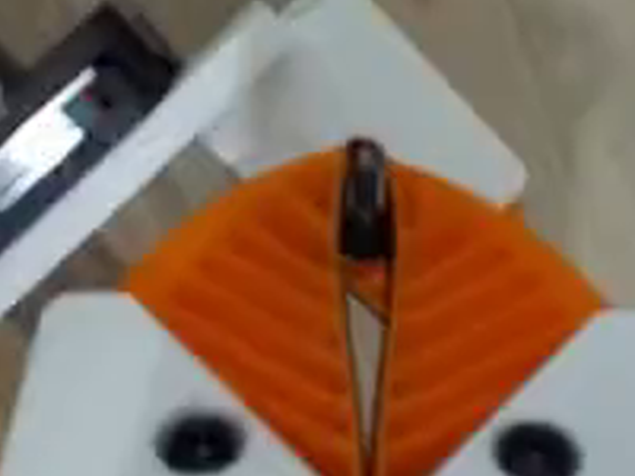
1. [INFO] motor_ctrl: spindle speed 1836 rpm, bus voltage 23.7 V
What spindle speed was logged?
The logged spindle speed was 1836 rpm.
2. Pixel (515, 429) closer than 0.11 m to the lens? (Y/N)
N
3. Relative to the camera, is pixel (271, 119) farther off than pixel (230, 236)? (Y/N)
Y
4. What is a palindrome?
A palindrome is a word or phrase that reads the same forwards and backwards, such as "level".
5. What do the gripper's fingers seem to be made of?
They seem to be made of a flexible, rubbery plastic.
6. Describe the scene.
A gripper with ribbed fingers and pale mounts reaches over a brownish surface, with a small dark object at its fingertips. Behind it is a white, flat-looking item, and a dark object with a bright patch sits at the upper left. The picture is quite blurry.
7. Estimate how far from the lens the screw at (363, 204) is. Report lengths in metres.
It's about 0.177 m away.
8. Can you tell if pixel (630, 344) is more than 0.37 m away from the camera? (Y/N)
N
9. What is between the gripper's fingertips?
A small, dark, shiny object
